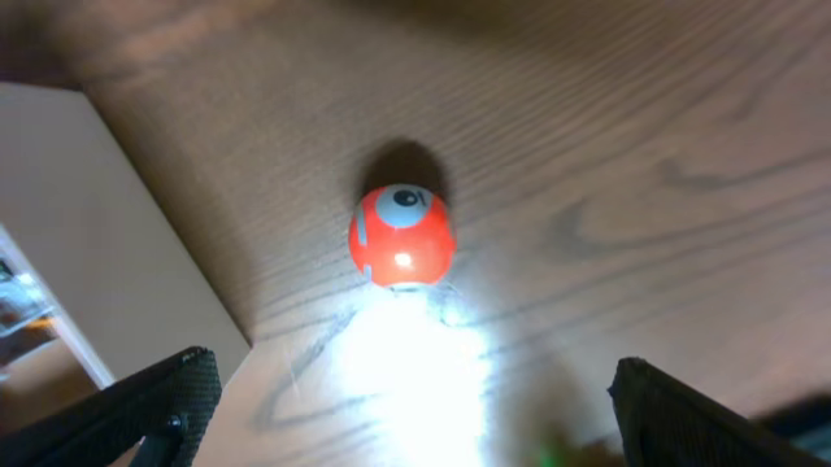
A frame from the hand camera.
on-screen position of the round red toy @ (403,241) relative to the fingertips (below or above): above
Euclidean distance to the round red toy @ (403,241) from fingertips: 11.7 centimetres
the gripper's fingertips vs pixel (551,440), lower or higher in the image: higher
